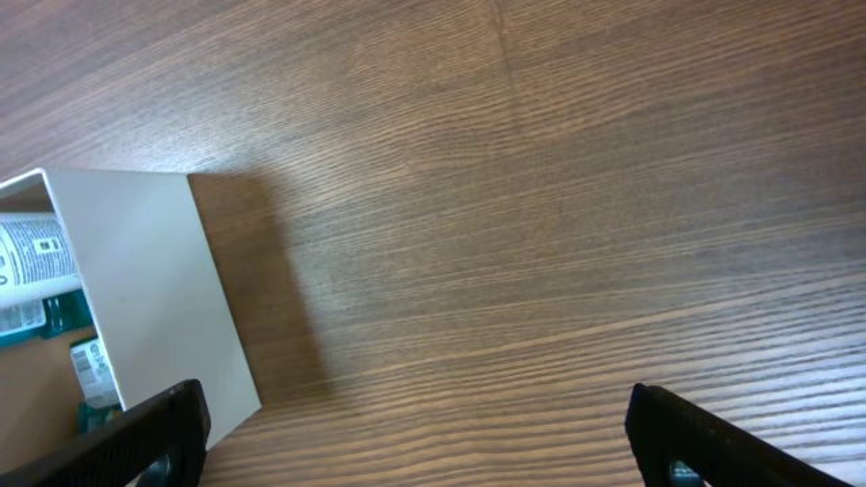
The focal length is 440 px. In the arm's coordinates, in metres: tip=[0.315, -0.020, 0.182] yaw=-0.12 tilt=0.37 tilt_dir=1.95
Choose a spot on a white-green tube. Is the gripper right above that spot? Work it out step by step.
White-green tube: at (37, 263)
Spot straight below the gripper: (486, 266)
Offset right in the image ≈ -0.250 m
Offset up in the image ≈ 0.006 m
Image right, in the arm's axes = (cos(yaw), sin(yaw)) = (cos(-0.12), sin(-0.12)) = (0.993, -0.120)
Image up, in the arm's axes = (-sin(yaw), cos(yaw)) = (0.120, 0.993)
Move = offset right × image right + offset up × image up = -0.250 × (0.993, -0.120) + 0.006 × (0.120, 0.993) = (-0.248, 0.036) m
New position = tip + move = (0.315, -0.020) + (-0.248, 0.036) = (0.067, 0.016) m
Distance to move = √((-0.248)² + 0.036²) = 0.251 m
Lined up (within 0.02 m)? 0.251 ≥ 0.02, so no
